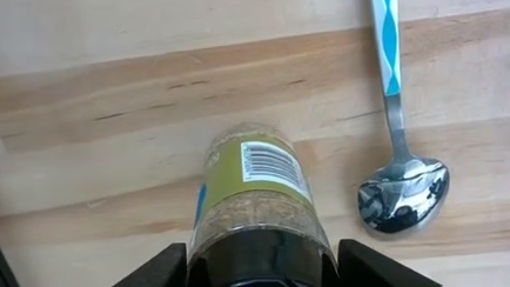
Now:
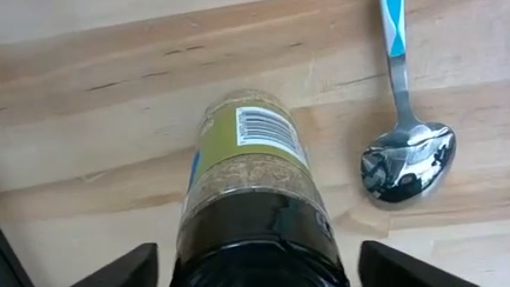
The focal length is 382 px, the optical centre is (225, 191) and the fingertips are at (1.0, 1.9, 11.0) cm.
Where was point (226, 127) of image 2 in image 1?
[231, 162]
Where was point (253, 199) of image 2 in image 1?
[259, 236]
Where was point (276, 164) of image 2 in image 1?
[281, 200]
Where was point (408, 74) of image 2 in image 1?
[403, 112]
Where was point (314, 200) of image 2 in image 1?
[317, 235]
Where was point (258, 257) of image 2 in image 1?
out of view
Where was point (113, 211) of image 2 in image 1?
[115, 236]
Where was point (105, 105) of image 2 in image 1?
[111, 134]
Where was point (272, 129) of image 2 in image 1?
[276, 165]
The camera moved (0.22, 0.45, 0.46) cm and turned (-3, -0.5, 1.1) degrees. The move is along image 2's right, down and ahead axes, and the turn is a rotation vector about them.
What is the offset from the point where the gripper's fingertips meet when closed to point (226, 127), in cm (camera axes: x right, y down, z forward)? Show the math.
Match in image 1: (231, 162)
Lens distortion: small
Without the rotation = (231, 162) rotated by (3, 0.5, -1.1) degrees = (234, 142)
Parallax in y = 142 - 127 = 15 px
Pixels from centre = 142 - 191 = -49 px
Depth = (focal length * move down - pixels from centre * move ahead) / parallax = (382 * 0.45 - (-49) * 0.46) / 15 = (171.9 - (-22.54)) / 15 = 194.44 / 15 = 13.0 cm
Right of the camera = (x - centre x) * depth / focal length = (226 - 225) * 13.0 / 382 = 0.0 cm
Down from the camera = (y - centre y) * depth / focal length = (127 - 191) * 13.0 / 382 = -2.2 cm
Offset = (right, down, depth) - fingertips = (0.0, -2.2, 13.0) - (1.0, 1.9, 11.0) = (-1.0, -4.1, 2.0) cm
If I closed now, would that point be between the fingertips? no
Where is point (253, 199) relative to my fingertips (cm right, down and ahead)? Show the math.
Match in image 1: (259, 236)
Lens distortion: small
Without the rotation = (259, 236) rotated by (3, 0.5, -1.1) degrees = (263, 215)
Parallax in y = 215 - 199 = 16 px
Pixels from centre = 215 - 191 = 24 px
Depth = (focal length * move down - pixels from centre * move ahead) / parallax = (382 * 0.45 - 24 * 0.46) / 16 = (171.9 - 11.04) / 16 = 160.86 / 16 = 10.1 cm
Right of the camera = (x - centre x) * depth / focal length = (253 - 225) * 10.1 / 382 = 0.7 cm
Down from the camera = (y - centre y) * depth / focal length = (199 - 191) * 10.1 / 382 = 0.2 cm
Offset = (right, down, depth) - fingertips = (0.7, 0.2, 10.1) - (1.0, 1.9, 11.0) = (-0.3, -1.7, -0.9) cm
If I closed now, would that point be between the fingertips? no
